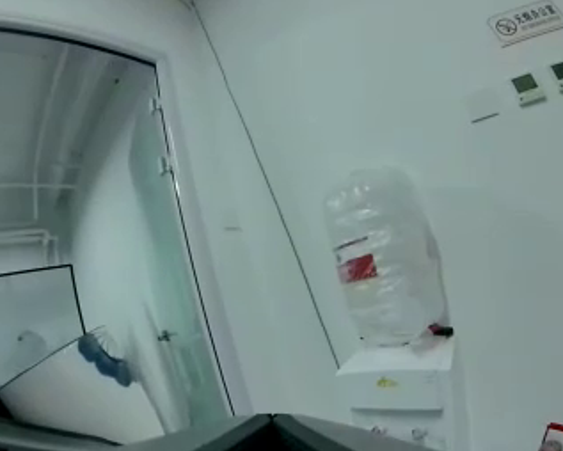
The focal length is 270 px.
<question>Camera-to-spot at pixel <494, 348> range? Measure in millimeters. Just the number.</question>
<answer>597</answer>
<question>Who's closer to the camera, the spot at pixel <425, 128> or the spot at pixel <405, 343>?</question>
<answer>spot at pixel <405, 343></answer>
<question>Is the spot at pixel <98, 109> nearer to the point the photo was taken from than the spot at pixel <205, 125>? (yes/no)</question>
<answer>No.</answer>
<question>So how far away from us is the spot at pixel <341, 320> in this picture? Measure in millimeters. Just the number.</question>
<answer>886</answer>
<question>distance between the spot at pixel <425, 128> and the spot at pixel <341, 320>? Measure in millimeters. Just the number.</question>
<answer>680</answer>
<question>What is the distance between the camera and the spot at pixel <121, 221>? Measure in millimeters. Just the number.</question>
<answer>1846</answer>
